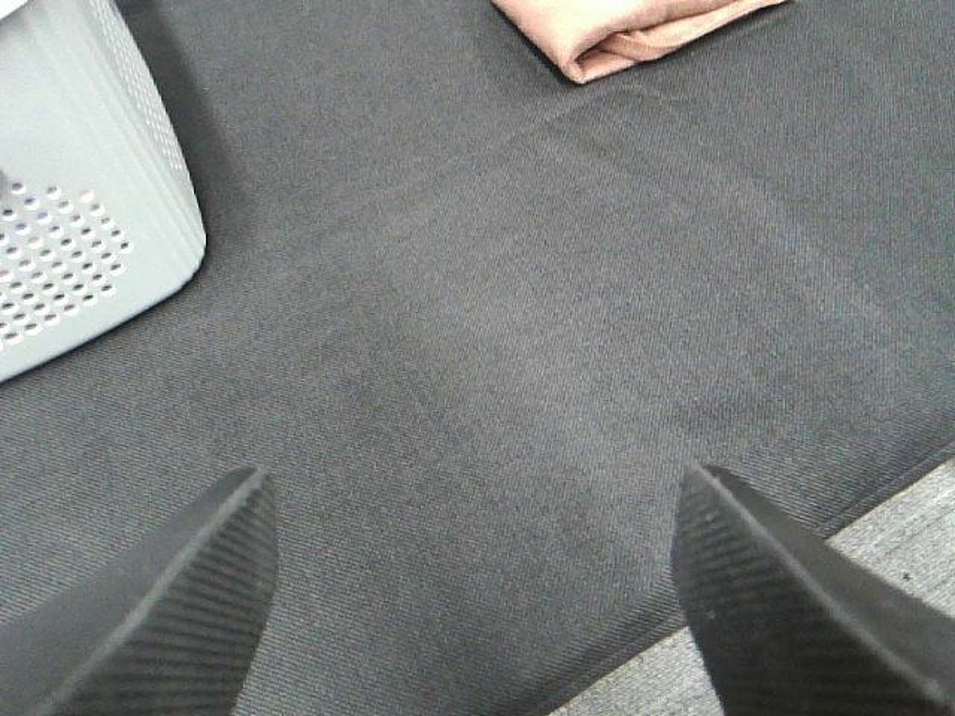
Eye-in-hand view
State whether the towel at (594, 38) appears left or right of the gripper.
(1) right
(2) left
1
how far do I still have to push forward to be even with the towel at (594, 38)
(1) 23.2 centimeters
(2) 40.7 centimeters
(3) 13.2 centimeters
2
